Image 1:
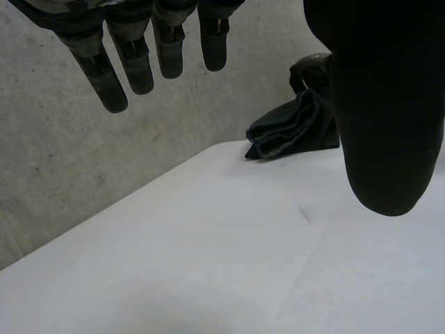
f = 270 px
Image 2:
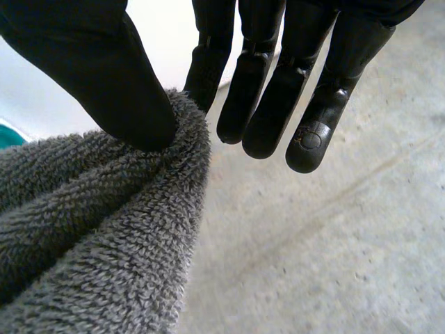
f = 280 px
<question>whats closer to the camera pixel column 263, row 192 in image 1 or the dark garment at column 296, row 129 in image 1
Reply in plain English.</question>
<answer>From the camera's viewpoint, the closer of pixel column 263, row 192 in image 1 and the dark garment at column 296, row 129 in image 1 is pixel column 263, row 192 in image 1.</answer>
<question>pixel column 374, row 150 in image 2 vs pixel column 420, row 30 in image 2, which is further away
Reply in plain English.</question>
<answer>Looking at pixel column 374, row 150 in image 2 and pixel column 420, row 30 in image 2, the one further back is pixel column 420, row 30 in image 2.</answer>
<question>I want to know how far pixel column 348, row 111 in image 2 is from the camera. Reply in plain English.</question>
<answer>From where the picture was taken, pixel column 348, row 111 in image 2 is about 864 mm away.</answer>
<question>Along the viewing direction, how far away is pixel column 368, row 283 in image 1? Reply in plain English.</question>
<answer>Pixel column 368, row 283 in image 1 is at a depth of 247 mm.</answer>
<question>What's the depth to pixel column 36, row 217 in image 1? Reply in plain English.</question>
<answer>Seen from the camera, pixel column 36, row 217 in image 1 lies at a depth of 569 mm.</answer>
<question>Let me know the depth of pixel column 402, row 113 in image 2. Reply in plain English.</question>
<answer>By my estimate, pixel column 402, row 113 in image 2 is 821 mm from the camera.</answer>
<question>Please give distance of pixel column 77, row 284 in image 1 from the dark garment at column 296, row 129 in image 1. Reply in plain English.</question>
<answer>As the crow flies, pixel column 77, row 284 in image 1 to the dark garment at column 296, row 129 in image 1 is 490 mm.</answer>
